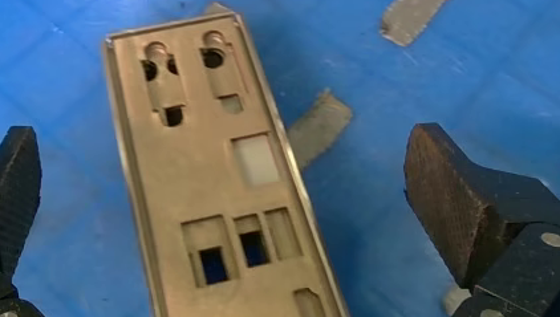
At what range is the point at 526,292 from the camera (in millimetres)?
100

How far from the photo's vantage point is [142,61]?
0.173 m

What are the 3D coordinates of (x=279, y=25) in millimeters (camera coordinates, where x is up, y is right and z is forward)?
(48, -1, 209)

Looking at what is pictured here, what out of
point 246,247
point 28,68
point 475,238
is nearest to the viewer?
point 475,238

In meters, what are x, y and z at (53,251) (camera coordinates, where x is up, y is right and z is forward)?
(-0.028, -0.066, 0.164)

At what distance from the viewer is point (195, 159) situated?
161 mm

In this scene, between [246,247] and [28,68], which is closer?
[246,247]

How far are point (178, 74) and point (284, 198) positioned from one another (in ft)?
0.163

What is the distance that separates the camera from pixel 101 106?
0.187 metres

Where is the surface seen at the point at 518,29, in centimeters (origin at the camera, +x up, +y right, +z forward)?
(4.7, 8.4, 21.9)

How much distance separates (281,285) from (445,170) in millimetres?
48

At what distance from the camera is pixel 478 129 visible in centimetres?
19.9

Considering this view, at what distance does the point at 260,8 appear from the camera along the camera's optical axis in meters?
0.212

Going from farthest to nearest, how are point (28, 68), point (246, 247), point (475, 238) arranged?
point (28, 68) → point (246, 247) → point (475, 238)

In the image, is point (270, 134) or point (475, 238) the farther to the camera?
point (270, 134)

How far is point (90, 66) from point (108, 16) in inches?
0.91

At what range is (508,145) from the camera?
197 millimetres

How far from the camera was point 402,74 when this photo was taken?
0.204 meters

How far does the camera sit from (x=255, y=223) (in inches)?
6.18

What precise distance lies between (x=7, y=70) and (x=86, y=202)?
5.9 centimetres

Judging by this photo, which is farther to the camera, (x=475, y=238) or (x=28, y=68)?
(x=28, y=68)

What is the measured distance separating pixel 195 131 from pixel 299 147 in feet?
0.124

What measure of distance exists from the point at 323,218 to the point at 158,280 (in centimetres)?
5.5
